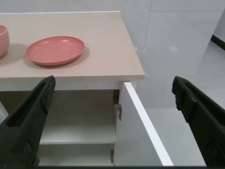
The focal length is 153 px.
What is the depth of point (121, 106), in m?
0.430
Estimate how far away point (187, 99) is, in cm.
10.4
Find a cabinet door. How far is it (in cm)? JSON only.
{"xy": [143, 129], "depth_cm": 28.9}
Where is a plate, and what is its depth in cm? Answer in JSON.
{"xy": [54, 50], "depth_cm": 47.5}
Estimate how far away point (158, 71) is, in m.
1.096
